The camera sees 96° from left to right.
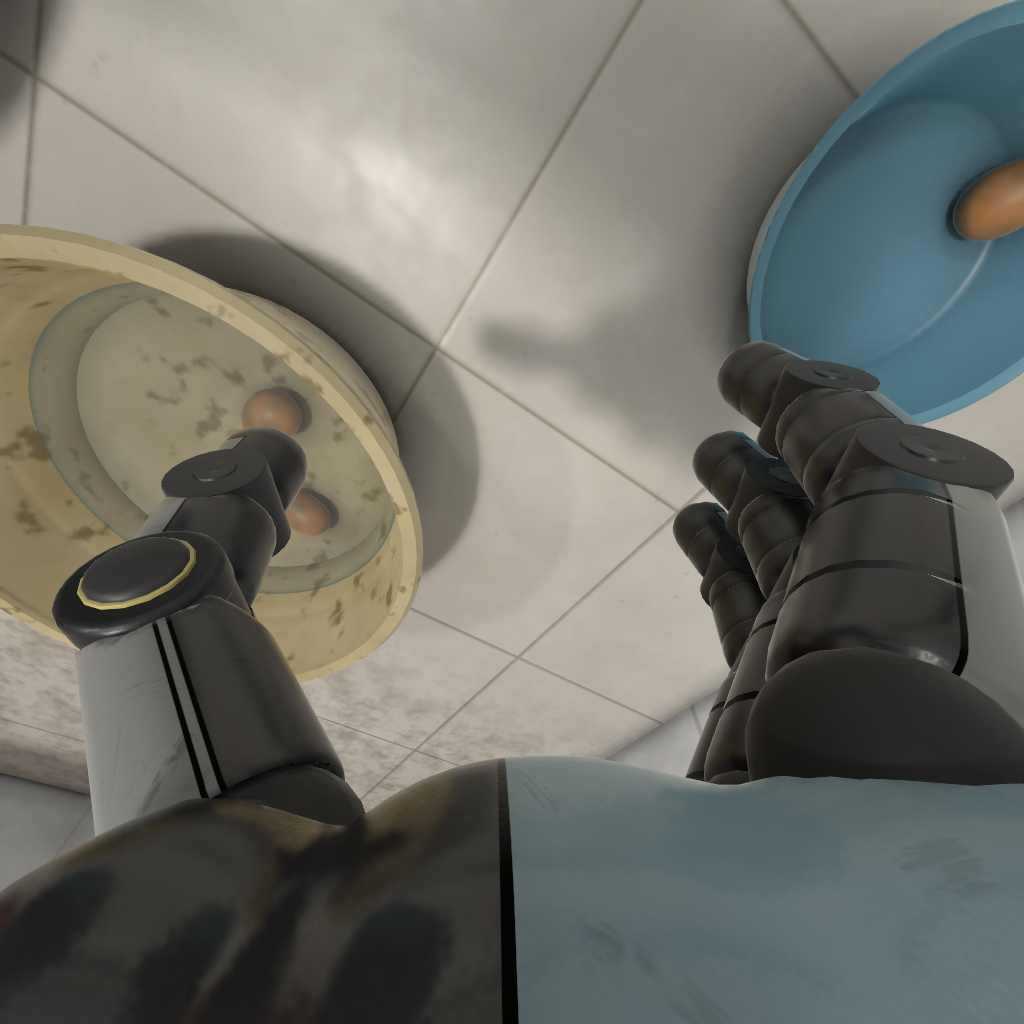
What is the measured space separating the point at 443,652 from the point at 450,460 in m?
0.299

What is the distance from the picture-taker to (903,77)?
244 mm

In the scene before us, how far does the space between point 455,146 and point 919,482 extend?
1.198 ft

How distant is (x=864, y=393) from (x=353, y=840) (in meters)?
0.125

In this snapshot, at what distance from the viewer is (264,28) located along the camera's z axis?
0.285m

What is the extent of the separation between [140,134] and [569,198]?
301mm

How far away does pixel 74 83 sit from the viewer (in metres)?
0.300

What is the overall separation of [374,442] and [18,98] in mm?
339

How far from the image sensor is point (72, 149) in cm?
31.9

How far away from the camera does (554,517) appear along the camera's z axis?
49.5cm

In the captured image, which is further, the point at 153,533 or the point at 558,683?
the point at 558,683

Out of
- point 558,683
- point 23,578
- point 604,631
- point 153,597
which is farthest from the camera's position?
point 558,683

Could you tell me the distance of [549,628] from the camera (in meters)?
0.596

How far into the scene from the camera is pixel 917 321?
0.377 m

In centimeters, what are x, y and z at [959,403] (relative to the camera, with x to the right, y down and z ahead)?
(33.8, -8.2, 34.4)

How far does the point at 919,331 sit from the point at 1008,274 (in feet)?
0.186

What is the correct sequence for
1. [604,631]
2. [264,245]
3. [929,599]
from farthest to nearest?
[604,631], [264,245], [929,599]

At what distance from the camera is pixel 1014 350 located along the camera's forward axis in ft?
1.085

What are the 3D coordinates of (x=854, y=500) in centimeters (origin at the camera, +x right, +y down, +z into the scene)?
(5.5, -0.2, 7.2)

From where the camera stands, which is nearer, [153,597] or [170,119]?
[153,597]

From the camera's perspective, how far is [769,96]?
301mm

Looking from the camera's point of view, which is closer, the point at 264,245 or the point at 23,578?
the point at 264,245

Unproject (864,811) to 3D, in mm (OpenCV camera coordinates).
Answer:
(26, 22, 34)
